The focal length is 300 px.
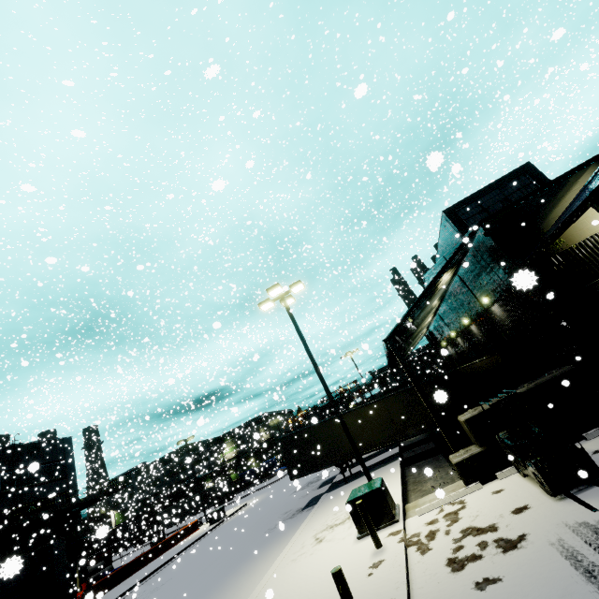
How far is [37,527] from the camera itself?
92.1ft

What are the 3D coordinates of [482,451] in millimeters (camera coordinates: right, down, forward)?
(5976, 4967, 9781)

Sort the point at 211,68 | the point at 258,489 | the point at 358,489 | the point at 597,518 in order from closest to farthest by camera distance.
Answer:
the point at 211,68 < the point at 597,518 < the point at 358,489 < the point at 258,489

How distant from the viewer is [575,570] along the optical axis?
4762 millimetres

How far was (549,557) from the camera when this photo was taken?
529 centimetres

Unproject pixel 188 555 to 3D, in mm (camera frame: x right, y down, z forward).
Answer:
(-8656, 19978, 23375)

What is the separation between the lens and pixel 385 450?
23906 mm

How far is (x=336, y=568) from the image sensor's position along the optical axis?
215 inches

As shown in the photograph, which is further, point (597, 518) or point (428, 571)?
point (428, 571)

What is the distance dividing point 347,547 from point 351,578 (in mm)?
2091

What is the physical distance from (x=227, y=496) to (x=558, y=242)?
198 ft

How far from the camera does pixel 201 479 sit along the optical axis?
74500mm

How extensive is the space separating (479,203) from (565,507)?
1446cm

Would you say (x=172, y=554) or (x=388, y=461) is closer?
(x=388, y=461)

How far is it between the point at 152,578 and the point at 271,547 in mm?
13992

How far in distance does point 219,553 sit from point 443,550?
17555 mm

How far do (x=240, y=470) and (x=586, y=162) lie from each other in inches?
3387

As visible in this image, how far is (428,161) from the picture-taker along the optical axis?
314 cm

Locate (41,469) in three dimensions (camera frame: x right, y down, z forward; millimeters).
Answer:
(-26514, 17468, 30797)

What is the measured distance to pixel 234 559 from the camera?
15812mm

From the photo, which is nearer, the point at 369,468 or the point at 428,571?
the point at 428,571

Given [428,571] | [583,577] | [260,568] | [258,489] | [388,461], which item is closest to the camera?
[583,577]

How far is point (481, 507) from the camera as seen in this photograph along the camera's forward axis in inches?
320
